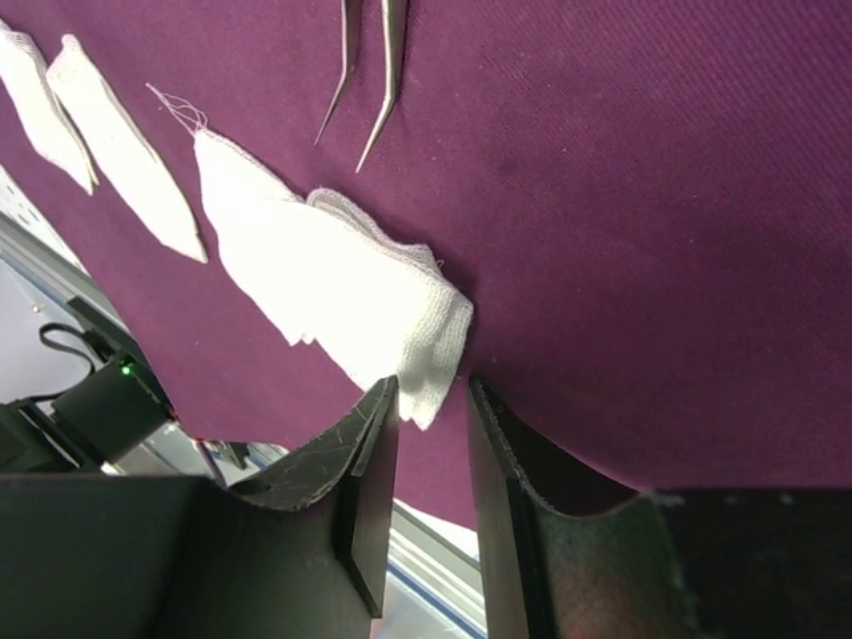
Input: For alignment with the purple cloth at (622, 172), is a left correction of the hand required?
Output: No.
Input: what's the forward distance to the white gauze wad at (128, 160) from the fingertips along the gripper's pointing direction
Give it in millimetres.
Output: Roughly 87 millimetres.
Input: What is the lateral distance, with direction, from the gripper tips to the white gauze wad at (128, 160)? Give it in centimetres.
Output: Left by 11.2 centimetres.
